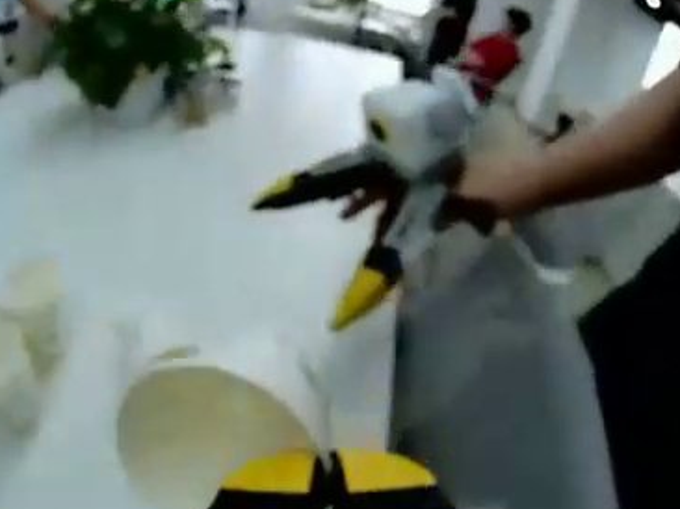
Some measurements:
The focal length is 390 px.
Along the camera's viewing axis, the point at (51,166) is 56 centimetres out.
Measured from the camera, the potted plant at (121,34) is 53 centimetres away.
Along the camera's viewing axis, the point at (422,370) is 39 centimetres out.
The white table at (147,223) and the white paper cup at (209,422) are 46 centimetres apart.
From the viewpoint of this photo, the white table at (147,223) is 49 centimetres away.
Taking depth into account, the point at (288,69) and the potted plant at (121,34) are 73 centimetres apart.
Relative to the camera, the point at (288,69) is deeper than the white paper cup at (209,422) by 110 centimetres.
